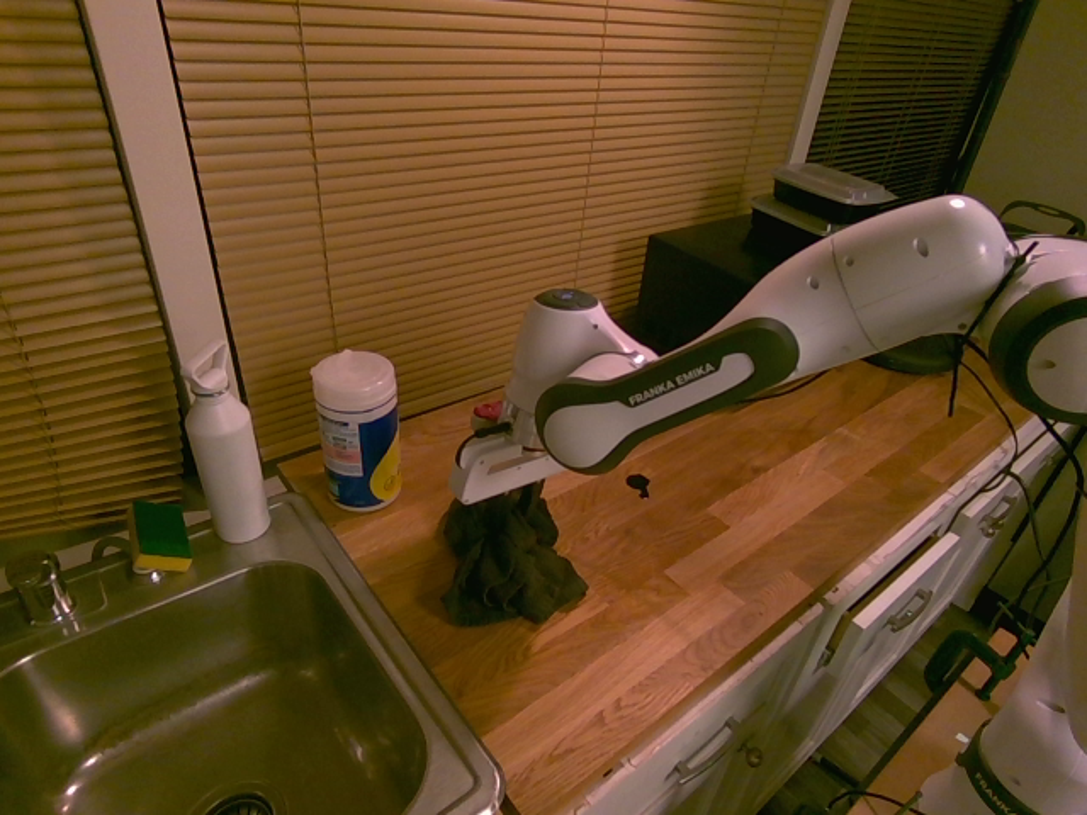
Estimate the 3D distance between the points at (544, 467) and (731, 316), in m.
0.34
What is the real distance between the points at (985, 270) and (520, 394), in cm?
44.8
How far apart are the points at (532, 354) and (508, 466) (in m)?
0.15
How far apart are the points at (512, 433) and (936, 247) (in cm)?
45.8
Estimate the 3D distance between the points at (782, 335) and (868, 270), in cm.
8.2
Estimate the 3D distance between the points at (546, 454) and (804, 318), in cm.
37.5
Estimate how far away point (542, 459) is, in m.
0.84
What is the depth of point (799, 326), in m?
0.56
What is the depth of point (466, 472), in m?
0.78
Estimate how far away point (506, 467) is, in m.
0.80
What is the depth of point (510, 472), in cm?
81.3
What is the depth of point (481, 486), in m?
0.79
